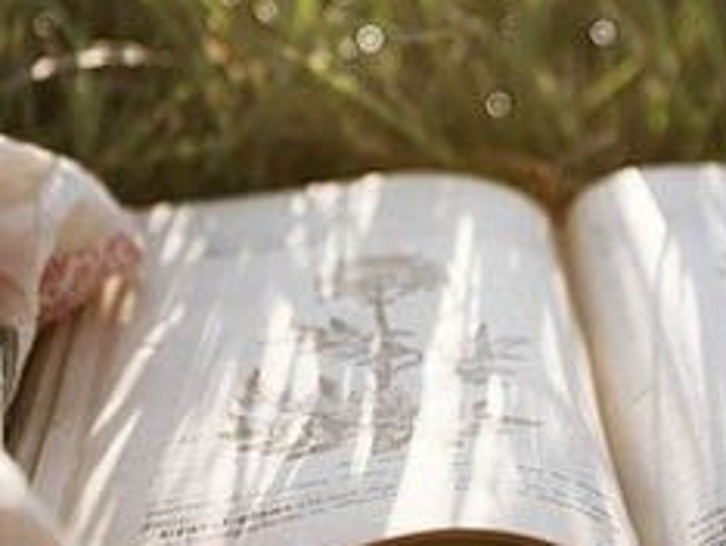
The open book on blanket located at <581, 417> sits 109.2 centimeters from the camera.
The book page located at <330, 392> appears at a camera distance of 110.2 centimeters.
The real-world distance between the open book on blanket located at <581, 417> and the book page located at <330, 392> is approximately 6.4 centimeters.
